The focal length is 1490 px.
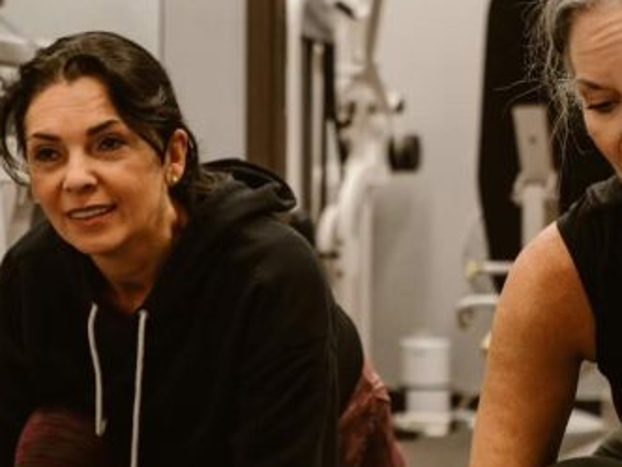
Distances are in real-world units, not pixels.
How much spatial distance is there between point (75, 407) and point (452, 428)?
283cm

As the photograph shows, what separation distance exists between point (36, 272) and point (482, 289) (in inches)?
118

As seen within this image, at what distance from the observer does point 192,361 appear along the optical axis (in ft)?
4.98

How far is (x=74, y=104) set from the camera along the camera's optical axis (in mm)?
1497

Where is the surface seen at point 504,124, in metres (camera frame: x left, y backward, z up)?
(-0.48, -3.82, 0.27)

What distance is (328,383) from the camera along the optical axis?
147 cm

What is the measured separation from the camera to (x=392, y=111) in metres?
3.90

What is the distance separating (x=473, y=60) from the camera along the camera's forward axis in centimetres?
460

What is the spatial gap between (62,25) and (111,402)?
5.34 feet

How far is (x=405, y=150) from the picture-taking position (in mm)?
3998

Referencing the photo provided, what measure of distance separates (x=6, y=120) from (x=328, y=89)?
202 centimetres

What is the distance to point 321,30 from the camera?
132 inches

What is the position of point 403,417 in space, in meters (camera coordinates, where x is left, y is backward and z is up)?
(-0.26, -4.25, -0.52)

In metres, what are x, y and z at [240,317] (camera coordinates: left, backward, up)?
(0.07, -1.48, -0.08)

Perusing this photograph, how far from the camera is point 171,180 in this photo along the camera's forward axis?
1.57 metres

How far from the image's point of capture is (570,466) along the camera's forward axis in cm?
123

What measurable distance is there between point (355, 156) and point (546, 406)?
245 centimetres
